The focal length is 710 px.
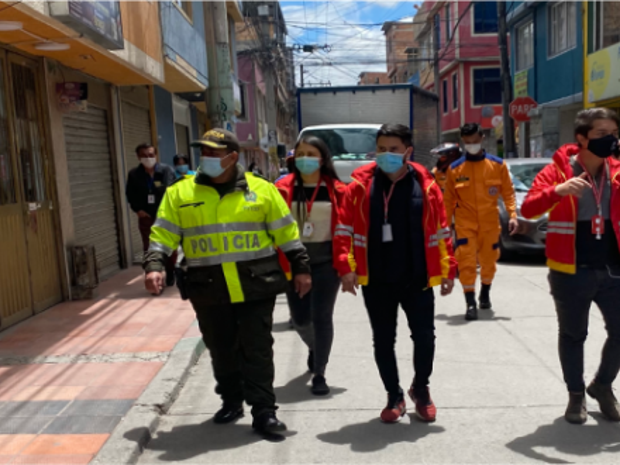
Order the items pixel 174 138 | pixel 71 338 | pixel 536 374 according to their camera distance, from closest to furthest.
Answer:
1. pixel 536 374
2. pixel 71 338
3. pixel 174 138

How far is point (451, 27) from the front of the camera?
3785cm

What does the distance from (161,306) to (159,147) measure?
6.62 m

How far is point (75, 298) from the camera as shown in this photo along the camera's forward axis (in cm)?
849

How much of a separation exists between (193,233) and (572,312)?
87.2 inches

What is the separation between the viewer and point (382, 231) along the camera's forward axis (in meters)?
4.13

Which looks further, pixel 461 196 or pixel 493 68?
pixel 493 68

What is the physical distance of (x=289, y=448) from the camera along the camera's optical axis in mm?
4013

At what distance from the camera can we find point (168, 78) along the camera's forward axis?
12.8m

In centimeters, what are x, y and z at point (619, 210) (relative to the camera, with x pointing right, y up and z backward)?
(174, 12, -388)

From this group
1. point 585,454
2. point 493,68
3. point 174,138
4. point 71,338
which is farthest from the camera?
point 493,68

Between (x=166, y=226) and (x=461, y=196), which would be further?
(x=461, y=196)

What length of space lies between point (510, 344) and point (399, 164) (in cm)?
267

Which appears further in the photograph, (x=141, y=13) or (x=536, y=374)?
(x=141, y=13)

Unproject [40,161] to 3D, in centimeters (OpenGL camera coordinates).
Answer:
(-306, 81, -822)

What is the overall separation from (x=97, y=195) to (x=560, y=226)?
25.4 feet

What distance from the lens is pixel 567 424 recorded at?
4120 millimetres

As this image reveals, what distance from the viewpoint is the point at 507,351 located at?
580 centimetres

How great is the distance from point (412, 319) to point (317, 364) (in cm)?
103

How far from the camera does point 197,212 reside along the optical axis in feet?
13.2

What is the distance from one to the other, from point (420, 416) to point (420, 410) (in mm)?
37

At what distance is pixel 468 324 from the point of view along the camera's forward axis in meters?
6.88

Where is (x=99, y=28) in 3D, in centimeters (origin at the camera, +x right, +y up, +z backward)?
(-202, 196, -694)
